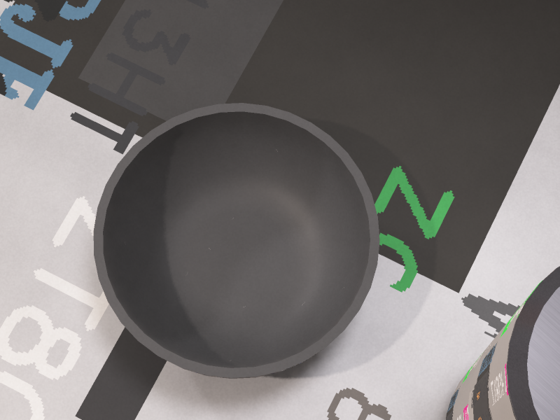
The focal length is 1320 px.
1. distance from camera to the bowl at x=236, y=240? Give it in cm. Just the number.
44.2
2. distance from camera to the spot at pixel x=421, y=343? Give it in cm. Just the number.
43.7
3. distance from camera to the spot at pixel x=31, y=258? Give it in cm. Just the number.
44.4
